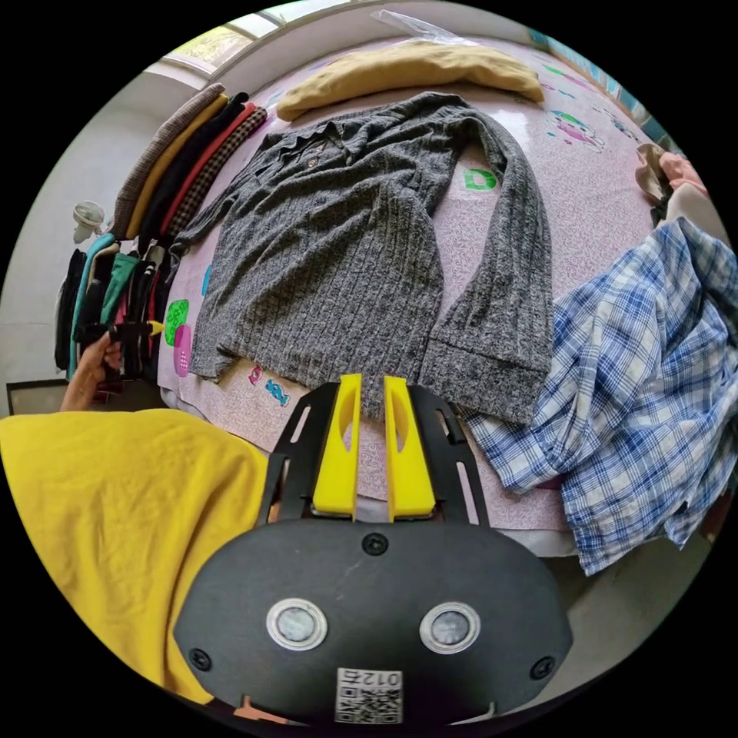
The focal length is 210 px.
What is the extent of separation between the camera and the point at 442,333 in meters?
0.201

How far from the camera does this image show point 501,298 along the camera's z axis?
0.549 feet

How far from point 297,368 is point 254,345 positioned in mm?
95

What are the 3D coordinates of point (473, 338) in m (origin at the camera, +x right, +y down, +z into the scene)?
(0.097, -0.035, 0.187)

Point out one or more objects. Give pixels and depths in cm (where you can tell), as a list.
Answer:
- blue plaid shirt (639, 370)
- gray ribbed long-sleeve sweater (345, 239): 24.1 cm
- yellow-clad torso (116, 530)

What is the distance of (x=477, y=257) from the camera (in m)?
0.198

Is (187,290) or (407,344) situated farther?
(187,290)

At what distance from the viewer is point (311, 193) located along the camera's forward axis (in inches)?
10.71

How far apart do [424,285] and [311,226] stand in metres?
0.198

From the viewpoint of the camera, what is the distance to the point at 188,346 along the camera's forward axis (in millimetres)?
420

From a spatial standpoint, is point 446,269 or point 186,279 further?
point 186,279

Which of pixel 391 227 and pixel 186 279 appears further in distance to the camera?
pixel 186 279

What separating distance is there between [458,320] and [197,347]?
1.632ft

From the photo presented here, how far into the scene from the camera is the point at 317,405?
94 mm

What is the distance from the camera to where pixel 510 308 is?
0.532ft

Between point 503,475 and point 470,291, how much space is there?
18.2 centimetres

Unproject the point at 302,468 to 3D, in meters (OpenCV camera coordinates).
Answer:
(-0.023, 0.031, 0.068)

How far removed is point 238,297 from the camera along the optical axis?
0.331 m
